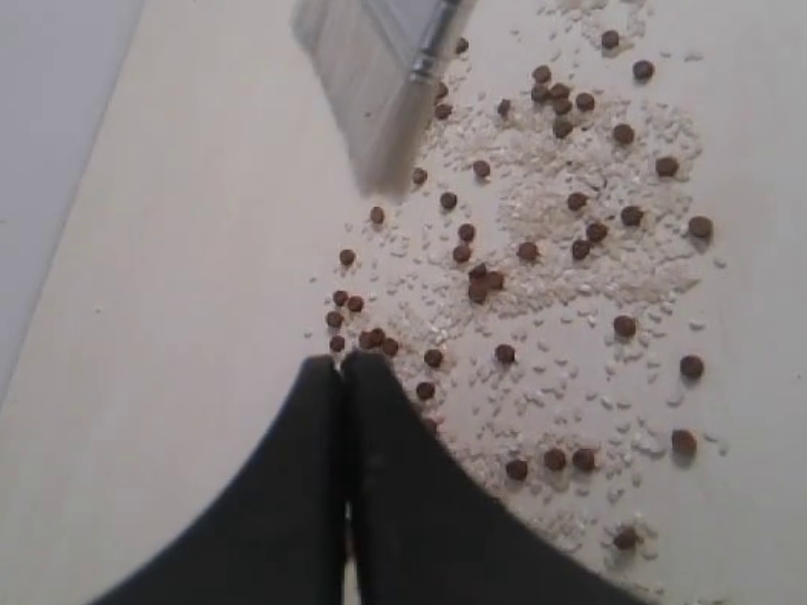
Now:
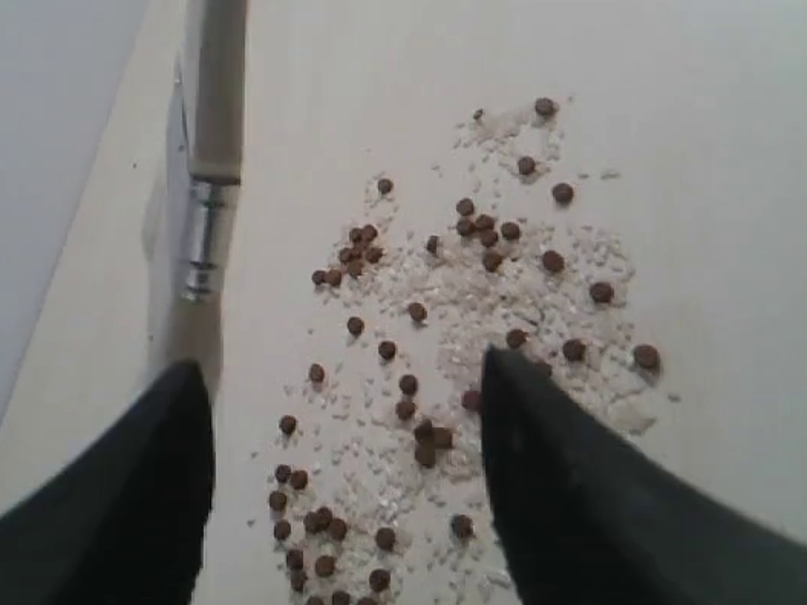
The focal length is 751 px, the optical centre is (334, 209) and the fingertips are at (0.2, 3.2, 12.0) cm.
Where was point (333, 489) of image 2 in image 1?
[387, 314]
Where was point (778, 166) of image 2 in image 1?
out of view
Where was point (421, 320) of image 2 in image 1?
[485, 177]
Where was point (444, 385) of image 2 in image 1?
[501, 235]
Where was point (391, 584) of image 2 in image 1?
[435, 394]
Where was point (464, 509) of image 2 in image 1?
[509, 340]
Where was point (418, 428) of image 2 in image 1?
[473, 270]
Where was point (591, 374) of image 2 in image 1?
[645, 238]
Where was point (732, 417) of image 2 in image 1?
[771, 285]
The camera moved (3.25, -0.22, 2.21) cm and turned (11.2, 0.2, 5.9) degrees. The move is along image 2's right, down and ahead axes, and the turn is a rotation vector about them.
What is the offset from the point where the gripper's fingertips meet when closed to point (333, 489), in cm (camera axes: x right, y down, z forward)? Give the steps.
Same point in image 1: (387, 314)
Lens distortion: small
Without the rotation = (387, 314) rotated by (-11.2, -0.2, -5.9) degrees = (406, 463)
Parallax in x = 406 - 333 = 73 px
Pixels from centre = 406 - 334 = 72 px
Depth = (focal length * move right - pixels from centre * move ahead) / parallax = (751 * 3.25 - 72 * 2.21) / 73 = (2440.75 - 159.12) / 73 = 2281.63 / 73 = 31.3 cm
Right of the camera = (x - centre x) * depth / focal length = (333 - 334) * 31.3 / 751 = 0.0 cm
Down from the camera = (y - centre y) * depth / focal length = (489 - 209) * 31.3 / 751 = 11.7 cm
From the fingertips = (right, down, depth) - fingertips = (0.0, 11.7, 31.3) - (0.2, 3.2, 12.0) = (-0.2, 8.5, 19.3) cm
Would closing now pinch that exact spot? no
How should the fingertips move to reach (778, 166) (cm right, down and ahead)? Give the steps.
Same point in image 1: out of view, so can't triangulate
Depth: about 24.9 cm
Right of the camera: about 14.5 cm
Down from the camera: about -1.4 cm
From the fingertips = (right, down, depth) - fingertips = (14.5, -1.4, 24.9) - (0.2, 3.2, 12.0) = (14.3, -4.6, 12.9) cm
Would closing now pinch that exact spot? no
